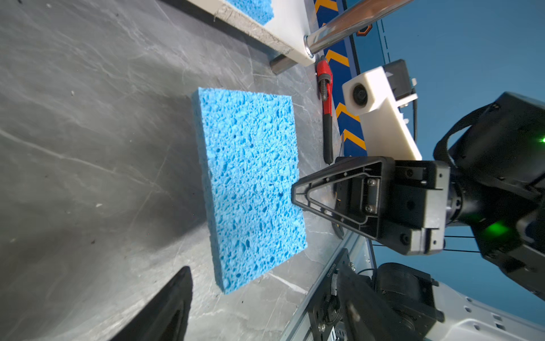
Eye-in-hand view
Gripper-view vertical move to the thin blue sponge at (250,182): up
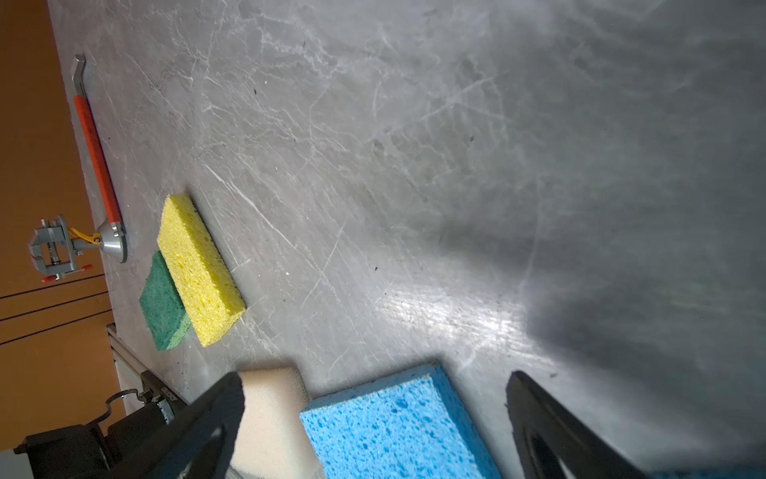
Gripper-view vertical move to the blue sponge at (397,426): down
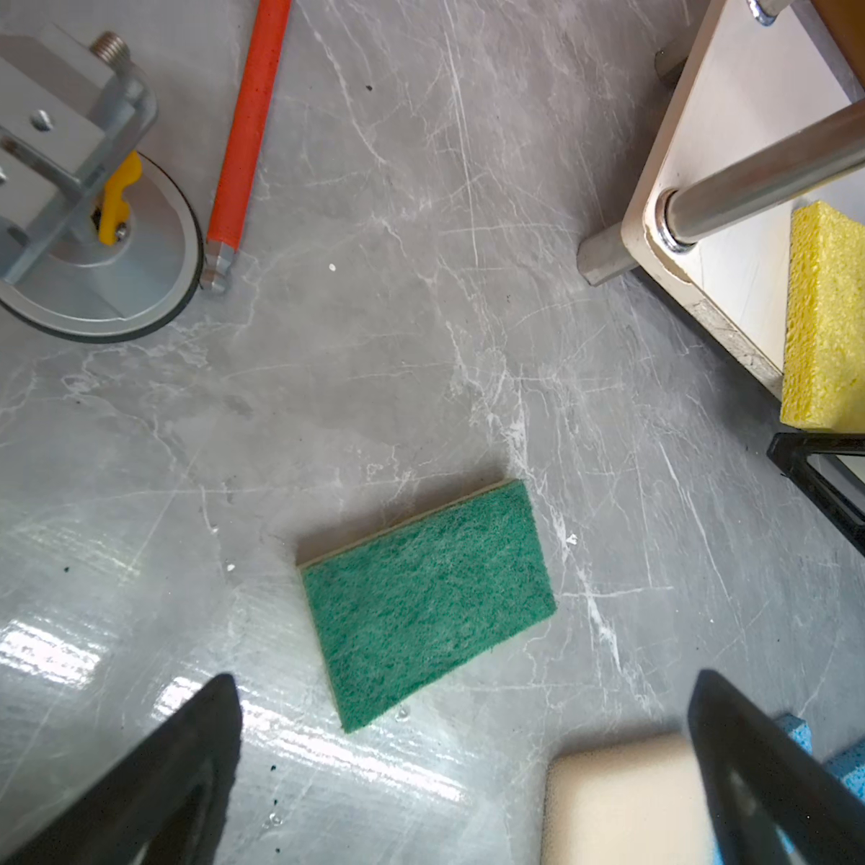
Gripper-view vertical move to the suction vise: up
